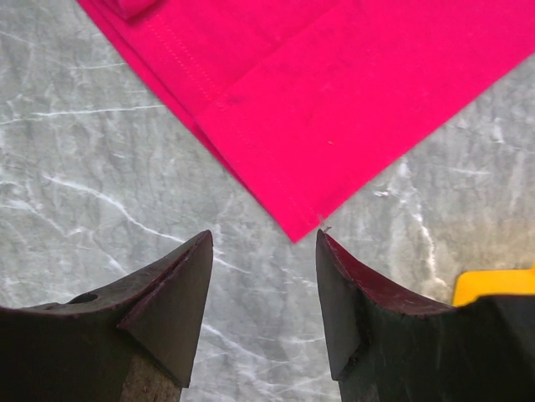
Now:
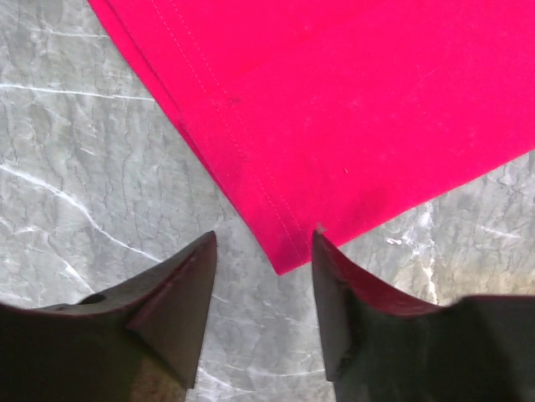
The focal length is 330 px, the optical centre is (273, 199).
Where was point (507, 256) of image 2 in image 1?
[484, 192]
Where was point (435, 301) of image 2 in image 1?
[431, 246]
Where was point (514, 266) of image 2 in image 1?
[493, 201]
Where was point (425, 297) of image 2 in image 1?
[421, 245]
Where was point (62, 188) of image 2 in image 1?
[101, 190]
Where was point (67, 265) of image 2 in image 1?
[110, 259]
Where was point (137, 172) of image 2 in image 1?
[159, 167]
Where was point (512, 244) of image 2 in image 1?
[485, 180]
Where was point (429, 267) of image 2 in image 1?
[417, 213]
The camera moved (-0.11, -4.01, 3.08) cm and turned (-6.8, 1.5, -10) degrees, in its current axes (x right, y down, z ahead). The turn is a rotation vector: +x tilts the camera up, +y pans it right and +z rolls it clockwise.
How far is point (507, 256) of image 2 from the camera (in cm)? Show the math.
In image 1: (484, 192)
Lens distortion: small
Without the rotation = (484, 192) rotated by (6.8, -1.5, 10) degrees = (474, 189)
Shift in y = 189 − 256 = -67 px
Pixels from centre = 189 − 199 = -10 px
Depth = (focal length × move down − pixels from centre × move ahead) ÷ shift = (330 × (-4.01) − (-10) × 3.08) ÷ (-67) = (-1323.3 − (-30.8)) ÷ (-67) = -1292.5 ÷ (-67) = 19.3 cm
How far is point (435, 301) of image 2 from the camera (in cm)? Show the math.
In image 1: (431, 246)
Lens distortion: small
Without the rotation = (431, 246) rotated by (6.8, -1.5, 10) degrees = (411, 232)
Shift in y = 232 − 301 = -69 px
Pixels from centre = 232 − 199 = 33 px
Depth = (focal length × move down − pixels from centre × move ahead) ÷ shift = (330 × (-4.01) − 33 × 3.08) ÷ (-69) = (-1323.3 − 101.64) ÷ (-69) = -1424.94 ÷ (-69) = 20.7 cm
